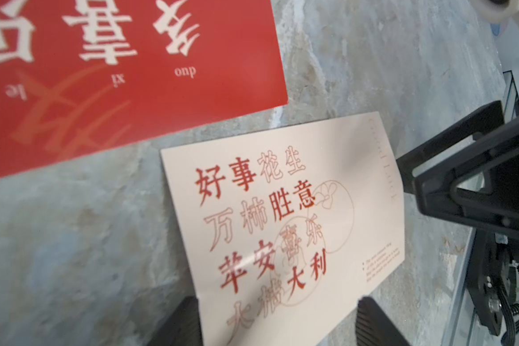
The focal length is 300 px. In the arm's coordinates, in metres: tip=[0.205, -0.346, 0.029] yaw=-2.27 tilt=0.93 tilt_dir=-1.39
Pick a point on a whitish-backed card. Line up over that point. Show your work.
Whitish-backed card: at (289, 198)
Where the gripper would land: (242, 293)
Error right in the image ≈ 0.023 m
Error up in the image ≈ 0.033 m
Image right, in the arm's axes = (cos(yaw), sin(yaw)) = (cos(-2.27), sin(-2.27)) = (-0.644, -0.765)
Image up, in the arm's axes = (-sin(yaw), cos(yaw)) = (0.765, -0.644)
Move = error right * image right + error up * image up = 0.023 * (-0.644, -0.765) + 0.033 * (0.765, -0.644) = (0.010, -0.039) m
Goal = tip + move = (0.205, -0.346) + (0.010, -0.039) = (0.215, -0.385) m
Distance to move = sqrt(0.010^2 + (-0.039)^2) = 0.040 m
Already lined up (within 0.02 m)? 0.040 >= 0.02, so no
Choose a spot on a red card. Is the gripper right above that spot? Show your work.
Red card: at (64, 2)
Where the gripper would land: (242, 293)
Error right in the image ≈ -0.064 m
Error up in the image ≈ 0.082 m
Image right, in the arm's axes = (cos(yaw), sin(yaw)) = (cos(-2.27), sin(-2.27)) = (-0.644, -0.765)
Image up, in the arm's axes = (-sin(yaw), cos(yaw)) = (0.765, -0.644)
Move = error right * image right + error up * image up = -0.064 * (-0.644, -0.765) + 0.082 * (0.765, -0.644) = (0.104, -0.004) m
Goal = tip + move = (0.205, -0.346) + (0.104, -0.004) = (0.309, -0.350) m
Distance to move = sqrt(0.104^2 + (-0.004)^2) = 0.104 m
Lined up (within 0.02 m)? 0.104 >= 0.02, so no
